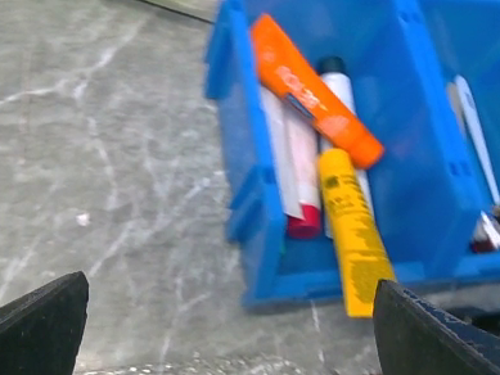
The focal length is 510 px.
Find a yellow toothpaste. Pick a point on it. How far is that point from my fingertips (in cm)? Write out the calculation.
Where the fingertips would meet: pixel (228, 289), depth: about 14.9 cm
Yellow toothpaste: pixel (360, 251), depth: about 36.4 cm
Forward = object depth - fingertip depth = 36.4 - 14.9 = 21.5 cm
Right of the fingertips: about 8.6 cm
Down from the fingertips: about -0.2 cm
Straight-line distance = sqrt(forward^2 + right^2 + down^2) = sqrt(21.5^2 + 8.6^2 + (-0.2)^2) = 23.2 cm
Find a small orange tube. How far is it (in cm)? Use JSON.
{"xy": [283, 71], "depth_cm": 41.3}
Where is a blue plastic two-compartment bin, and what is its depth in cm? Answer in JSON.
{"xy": [406, 39], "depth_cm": 39.3}
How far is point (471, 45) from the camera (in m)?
0.49
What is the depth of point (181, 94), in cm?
45.3
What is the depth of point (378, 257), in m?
0.37
